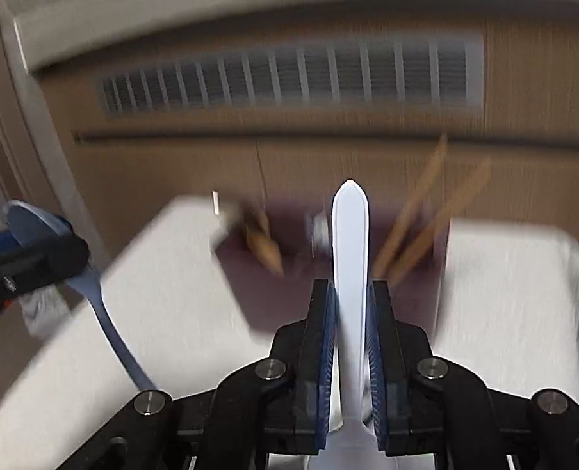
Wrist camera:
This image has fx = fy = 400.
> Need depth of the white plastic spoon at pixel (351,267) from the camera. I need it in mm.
122
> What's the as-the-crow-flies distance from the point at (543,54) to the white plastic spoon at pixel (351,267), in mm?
341
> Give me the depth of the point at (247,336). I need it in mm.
383
